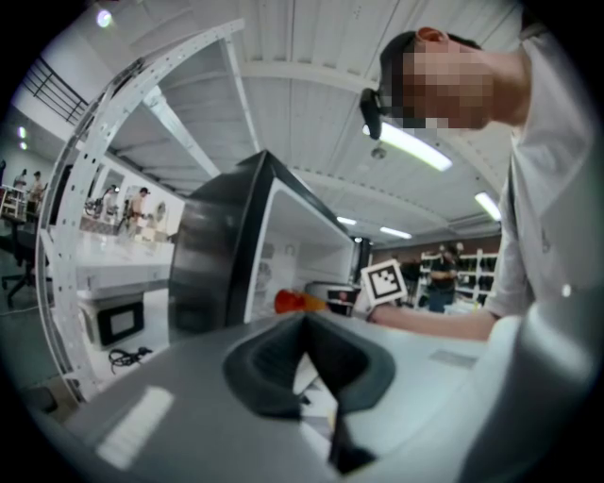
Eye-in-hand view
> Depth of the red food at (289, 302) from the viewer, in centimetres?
31.5 centimetres
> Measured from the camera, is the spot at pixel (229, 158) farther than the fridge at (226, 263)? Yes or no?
yes
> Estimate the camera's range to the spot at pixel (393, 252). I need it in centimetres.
500.1 centimetres
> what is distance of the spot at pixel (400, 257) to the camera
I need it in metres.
4.618 metres
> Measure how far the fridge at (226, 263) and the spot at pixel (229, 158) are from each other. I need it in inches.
51.5 inches
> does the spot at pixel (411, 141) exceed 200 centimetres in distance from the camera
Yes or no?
no
